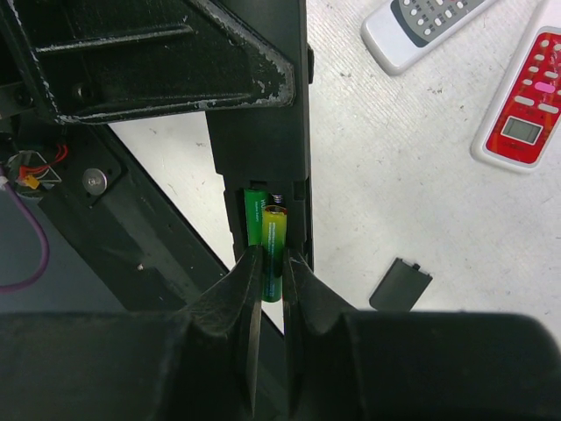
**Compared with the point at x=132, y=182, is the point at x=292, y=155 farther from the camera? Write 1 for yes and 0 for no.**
0

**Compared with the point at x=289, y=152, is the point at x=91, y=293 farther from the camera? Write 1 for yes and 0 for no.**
1

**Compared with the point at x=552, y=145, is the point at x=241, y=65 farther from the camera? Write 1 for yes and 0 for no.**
0

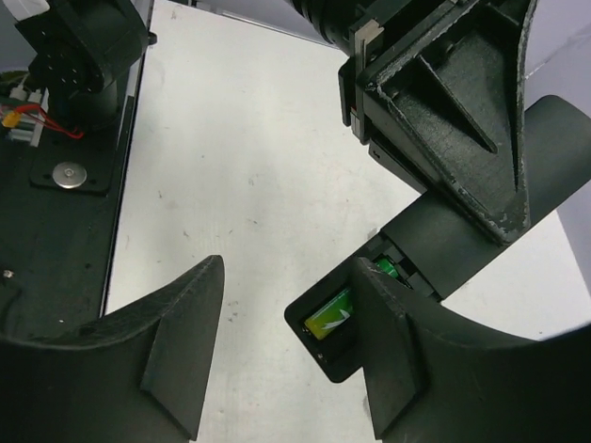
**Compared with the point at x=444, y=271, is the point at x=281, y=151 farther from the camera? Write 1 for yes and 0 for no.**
1

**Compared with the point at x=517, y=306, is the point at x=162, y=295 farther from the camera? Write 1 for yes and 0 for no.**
0

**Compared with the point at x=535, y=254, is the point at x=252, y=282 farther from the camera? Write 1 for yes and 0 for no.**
0

